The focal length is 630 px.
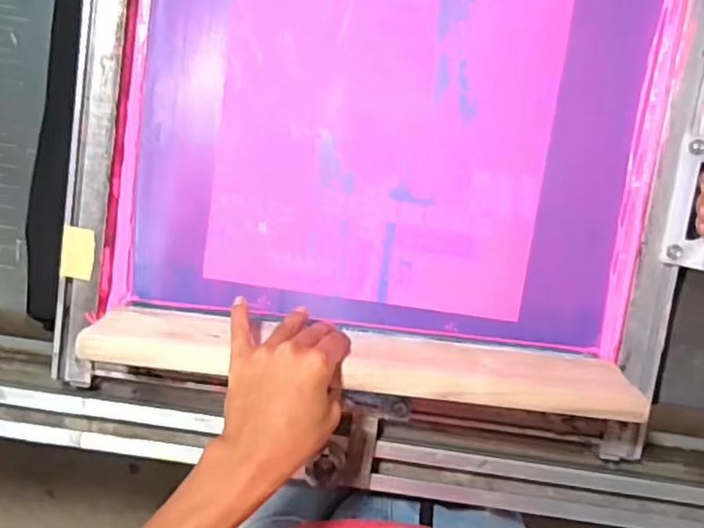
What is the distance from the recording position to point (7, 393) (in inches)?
23.77

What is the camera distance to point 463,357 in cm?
54.7

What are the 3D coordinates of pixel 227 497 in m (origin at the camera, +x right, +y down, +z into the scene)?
(-0.085, 0.159, 0.426)

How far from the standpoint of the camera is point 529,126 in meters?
0.59

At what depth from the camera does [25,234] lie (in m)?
0.62

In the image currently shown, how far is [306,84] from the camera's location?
599 mm

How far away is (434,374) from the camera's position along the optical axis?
507mm

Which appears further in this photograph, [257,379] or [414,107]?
[414,107]

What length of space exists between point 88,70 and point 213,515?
1.343 ft

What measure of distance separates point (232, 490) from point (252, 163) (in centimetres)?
31.0

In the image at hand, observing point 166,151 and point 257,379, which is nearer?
point 257,379

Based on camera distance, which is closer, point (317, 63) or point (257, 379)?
point (257, 379)

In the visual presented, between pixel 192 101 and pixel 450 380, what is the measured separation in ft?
1.16

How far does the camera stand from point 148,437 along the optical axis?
2.090ft

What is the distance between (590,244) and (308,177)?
0.924 feet

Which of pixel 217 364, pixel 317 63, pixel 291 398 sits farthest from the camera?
pixel 317 63

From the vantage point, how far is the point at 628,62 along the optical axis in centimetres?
58.3

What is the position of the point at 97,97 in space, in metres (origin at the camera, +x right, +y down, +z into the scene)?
(-0.235, -0.154, 0.578)

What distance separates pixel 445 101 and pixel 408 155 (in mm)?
61

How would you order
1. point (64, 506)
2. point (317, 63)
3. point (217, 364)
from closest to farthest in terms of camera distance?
point (217, 364)
point (317, 63)
point (64, 506)

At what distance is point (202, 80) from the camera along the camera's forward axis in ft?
1.96

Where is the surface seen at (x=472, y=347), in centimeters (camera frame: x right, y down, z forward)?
(10.9, 7.6, 57.1)

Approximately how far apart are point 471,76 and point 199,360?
35.7 cm
